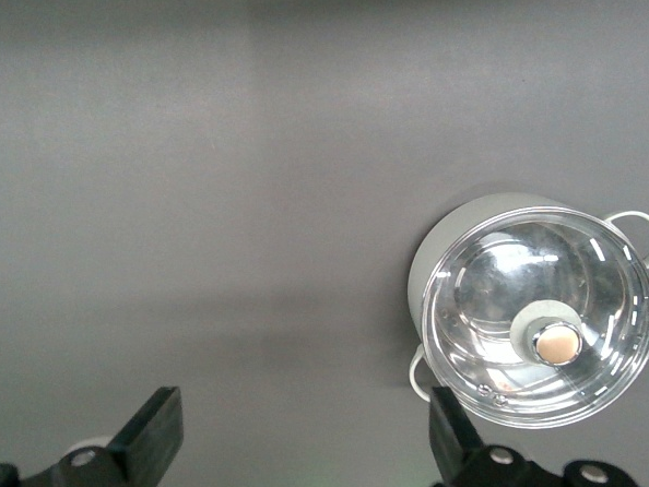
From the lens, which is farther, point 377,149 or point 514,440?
point 514,440

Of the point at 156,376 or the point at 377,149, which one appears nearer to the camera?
the point at 377,149

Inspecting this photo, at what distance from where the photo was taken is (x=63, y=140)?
584mm

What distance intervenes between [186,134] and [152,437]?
19.94 inches

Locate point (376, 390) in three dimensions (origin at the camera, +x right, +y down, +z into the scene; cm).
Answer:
(7.7, 21.8, 62.0)

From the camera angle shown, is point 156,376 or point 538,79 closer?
point 538,79

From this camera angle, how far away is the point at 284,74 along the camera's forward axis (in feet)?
1.786

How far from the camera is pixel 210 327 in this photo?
2.041 feet

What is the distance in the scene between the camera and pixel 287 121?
1.821 ft

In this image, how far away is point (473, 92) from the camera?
53.0 cm

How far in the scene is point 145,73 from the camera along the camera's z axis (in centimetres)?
55.8

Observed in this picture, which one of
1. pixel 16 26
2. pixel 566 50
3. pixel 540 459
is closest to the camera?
pixel 566 50

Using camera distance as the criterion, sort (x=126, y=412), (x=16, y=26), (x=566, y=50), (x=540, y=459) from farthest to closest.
1. (x=126, y=412)
2. (x=540, y=459)
3. (x=16, y=26)
4. (x=566, y=50)

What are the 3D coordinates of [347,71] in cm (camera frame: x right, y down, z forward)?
(3.0, -21.7, 53.7)

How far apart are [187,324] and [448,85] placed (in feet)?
1.603

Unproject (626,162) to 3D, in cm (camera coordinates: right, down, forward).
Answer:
(38.1, -10.3, 53.0)

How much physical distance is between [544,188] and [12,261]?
2.500ft

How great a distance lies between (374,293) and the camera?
1.941 feet

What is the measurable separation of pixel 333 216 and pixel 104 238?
0.334 meters

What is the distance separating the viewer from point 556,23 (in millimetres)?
507

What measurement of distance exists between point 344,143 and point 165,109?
24.3 centimetres

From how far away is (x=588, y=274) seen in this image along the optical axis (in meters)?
0.512

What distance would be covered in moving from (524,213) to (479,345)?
7.70 inches
